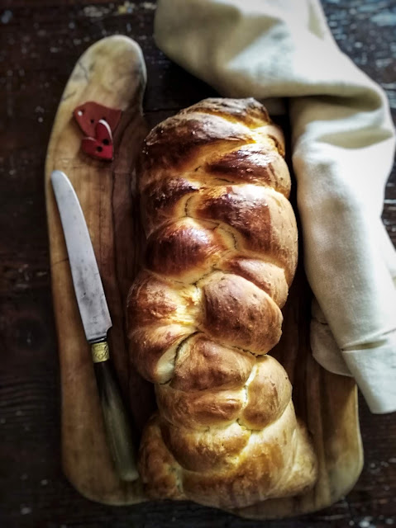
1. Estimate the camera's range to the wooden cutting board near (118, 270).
60.0 centimetres
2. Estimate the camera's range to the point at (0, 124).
64.5 centimetres
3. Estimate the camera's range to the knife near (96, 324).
57.6 centimetres
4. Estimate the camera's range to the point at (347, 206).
56.0 centimetres
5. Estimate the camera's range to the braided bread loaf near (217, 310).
50.8 centimetres
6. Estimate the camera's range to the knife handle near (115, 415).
56.6 centimetres
